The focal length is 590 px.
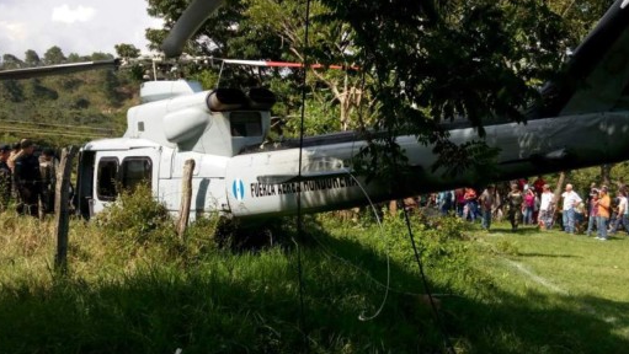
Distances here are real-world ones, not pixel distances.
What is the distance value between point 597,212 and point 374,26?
16.5m

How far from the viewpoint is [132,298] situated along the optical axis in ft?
15.1

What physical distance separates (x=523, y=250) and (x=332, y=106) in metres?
5.96

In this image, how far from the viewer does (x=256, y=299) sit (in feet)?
16.5

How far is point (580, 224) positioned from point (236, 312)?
1703 centimetres

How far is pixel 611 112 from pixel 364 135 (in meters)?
2.77

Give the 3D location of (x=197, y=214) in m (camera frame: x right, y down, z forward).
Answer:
(-1.38, 0.44, 6.95)

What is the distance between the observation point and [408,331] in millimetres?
5686

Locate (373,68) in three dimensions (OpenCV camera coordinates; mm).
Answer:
(304, -563, 3068)

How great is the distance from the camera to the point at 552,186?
93.9 feet

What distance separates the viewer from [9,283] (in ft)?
15.9

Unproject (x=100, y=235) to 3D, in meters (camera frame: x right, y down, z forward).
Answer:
(-2.44, 0.67, 6.71)

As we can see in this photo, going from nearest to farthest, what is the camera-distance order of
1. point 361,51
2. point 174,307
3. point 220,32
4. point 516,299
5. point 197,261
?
point 361,51 → point 174,307 → point 197,261 → point 516,299 → point 220,32

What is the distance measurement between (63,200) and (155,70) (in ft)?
9.60

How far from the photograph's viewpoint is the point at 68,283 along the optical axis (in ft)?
15.8

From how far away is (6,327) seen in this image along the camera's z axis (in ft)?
12.9

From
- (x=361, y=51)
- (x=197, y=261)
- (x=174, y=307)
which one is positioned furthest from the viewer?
(x=197, y=261)

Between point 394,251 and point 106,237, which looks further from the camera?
point 394,251

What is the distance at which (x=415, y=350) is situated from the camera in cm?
543

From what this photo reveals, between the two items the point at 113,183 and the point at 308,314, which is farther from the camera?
the point at 113,183

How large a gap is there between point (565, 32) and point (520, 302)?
5281 mm

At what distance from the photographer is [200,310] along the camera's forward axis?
4.58 m

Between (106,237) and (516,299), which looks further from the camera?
(516,299)
